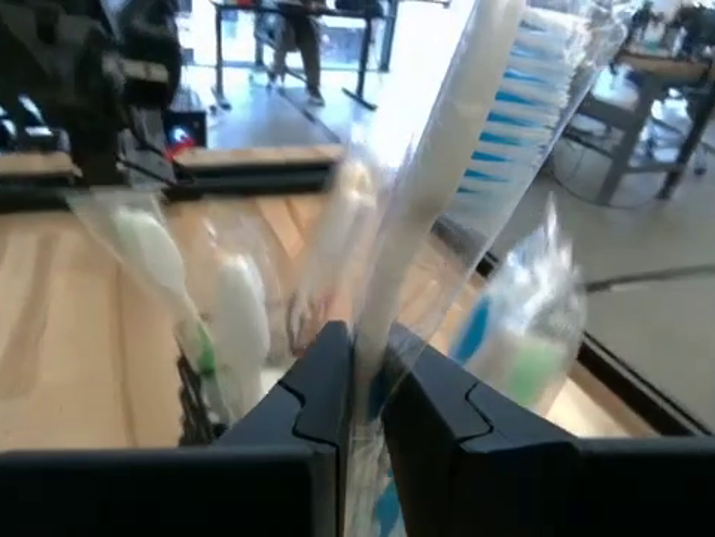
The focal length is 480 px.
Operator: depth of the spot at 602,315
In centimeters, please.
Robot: Around 203.9 cm.
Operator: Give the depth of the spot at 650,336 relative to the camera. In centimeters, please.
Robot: Somewhere near 195.3 cm.
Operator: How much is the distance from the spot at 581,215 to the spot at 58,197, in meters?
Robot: That's roughly 2.831 m.
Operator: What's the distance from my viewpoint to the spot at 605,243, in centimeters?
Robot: It's roughly 256.3 cm from the lens.
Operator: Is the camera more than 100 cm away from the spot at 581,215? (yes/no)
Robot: Yes.
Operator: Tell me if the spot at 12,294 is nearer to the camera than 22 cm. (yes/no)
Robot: No.
